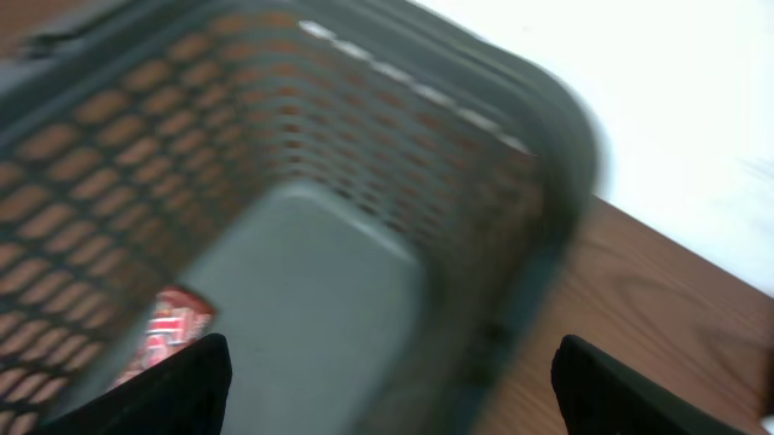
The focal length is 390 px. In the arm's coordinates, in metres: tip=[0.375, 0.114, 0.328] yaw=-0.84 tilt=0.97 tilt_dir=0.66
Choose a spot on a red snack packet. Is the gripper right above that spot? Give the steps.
Red snack packet: at (184, 313)
Where the gripper would land: (352, 415)
Offset right in the image: about -0.169 m
Offset up in the image: about 0.086 m
Image right, in the arm's axes = (cos(yaw), sin(yaw)) = (cos(-0.84), sin(-0.84)) = (0.667, -0.745)
Image up, in the arm's axes = (-sin(yaw), cos(yaw)) = (0.745, 0.667)
Move = offset right * image right + offset up * image up = -0.169 * (0.667, -0.745) + 0.086 * (0.745, 0.667) = (-0.049, 0.183) m
Target = tip + move = (0.375, 0.114) + (-0.049, 0.183) = (0.326, 0.297) m
Length of the move = sqrt((-0.049)^2 + 0.183^2) = 0.189 m
Lined up (within 0.02 m)? 0.189 >= 0.02, so no
